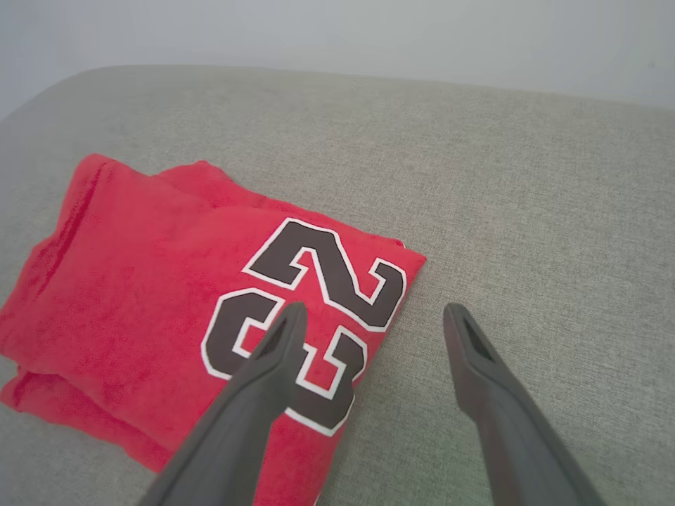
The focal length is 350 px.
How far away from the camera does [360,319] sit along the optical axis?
0.17 m

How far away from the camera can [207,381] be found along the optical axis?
0.16 metres

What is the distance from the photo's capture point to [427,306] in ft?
0.64

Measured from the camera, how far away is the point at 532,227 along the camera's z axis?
210 mm

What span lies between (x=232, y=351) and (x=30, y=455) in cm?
16.1

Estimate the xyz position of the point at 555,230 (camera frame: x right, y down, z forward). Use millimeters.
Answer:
(136, -14, 206)

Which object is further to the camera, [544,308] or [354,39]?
[354,39]

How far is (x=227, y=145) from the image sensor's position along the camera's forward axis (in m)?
0.32

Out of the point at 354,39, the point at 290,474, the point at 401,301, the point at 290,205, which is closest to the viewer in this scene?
the point at 290,474

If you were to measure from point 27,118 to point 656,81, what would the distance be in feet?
2.67

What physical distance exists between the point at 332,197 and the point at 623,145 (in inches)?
8.83

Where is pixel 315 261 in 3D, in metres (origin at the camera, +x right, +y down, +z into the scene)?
(-0.011, 0.005, 0.184)

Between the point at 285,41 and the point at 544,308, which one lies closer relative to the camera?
the point at 544,308

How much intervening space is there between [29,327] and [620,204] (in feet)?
1.20

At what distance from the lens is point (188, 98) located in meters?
0.41

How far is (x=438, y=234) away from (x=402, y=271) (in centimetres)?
4.7

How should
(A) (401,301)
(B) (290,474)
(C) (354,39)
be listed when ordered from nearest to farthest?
(B) (290,474) < (A) (401,301) < (C) (354,39)

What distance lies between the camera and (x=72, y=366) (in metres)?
0.19

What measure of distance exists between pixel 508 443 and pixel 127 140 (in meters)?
0.42

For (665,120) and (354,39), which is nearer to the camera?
(665,120)

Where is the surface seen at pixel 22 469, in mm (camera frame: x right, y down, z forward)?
(-184, 126, 211)

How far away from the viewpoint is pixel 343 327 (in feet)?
0.54

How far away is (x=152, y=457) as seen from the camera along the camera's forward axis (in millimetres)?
181
